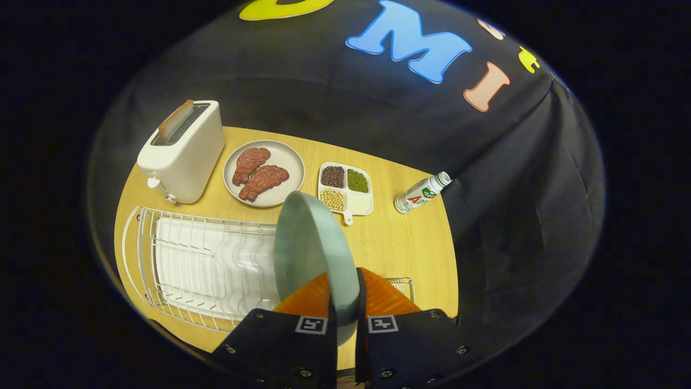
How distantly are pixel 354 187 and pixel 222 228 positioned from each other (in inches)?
13.53

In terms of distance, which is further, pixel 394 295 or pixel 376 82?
pixel 376 82

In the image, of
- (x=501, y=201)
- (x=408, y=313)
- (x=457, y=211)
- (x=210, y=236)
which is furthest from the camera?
(x=457, y=211)

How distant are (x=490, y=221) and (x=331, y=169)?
809mm

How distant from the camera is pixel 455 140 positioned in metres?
0.610

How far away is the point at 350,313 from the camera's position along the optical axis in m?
0.085

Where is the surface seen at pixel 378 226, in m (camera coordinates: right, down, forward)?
(0.072, 0.076, 0.460)

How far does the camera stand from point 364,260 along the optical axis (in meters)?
0.399

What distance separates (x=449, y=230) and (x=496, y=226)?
13.56 inches

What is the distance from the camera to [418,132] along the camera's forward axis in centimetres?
57.7

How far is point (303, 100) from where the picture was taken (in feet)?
1.357

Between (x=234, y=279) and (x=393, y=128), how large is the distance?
668 mm

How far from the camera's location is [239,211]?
326 mm

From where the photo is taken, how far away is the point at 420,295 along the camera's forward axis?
16.49 inches

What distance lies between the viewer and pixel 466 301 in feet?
2.284

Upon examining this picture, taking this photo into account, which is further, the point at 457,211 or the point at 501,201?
the point at 457,211

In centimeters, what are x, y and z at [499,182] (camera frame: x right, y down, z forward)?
(70.7, -10.2, 61.3)

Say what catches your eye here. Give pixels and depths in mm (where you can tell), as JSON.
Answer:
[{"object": "pale green plate", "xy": [313, 253]}, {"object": "desk", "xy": [399, 243], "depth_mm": 466}, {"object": "wire basket", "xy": [402, 282]}, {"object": "white dish rack", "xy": [205, 265]}]
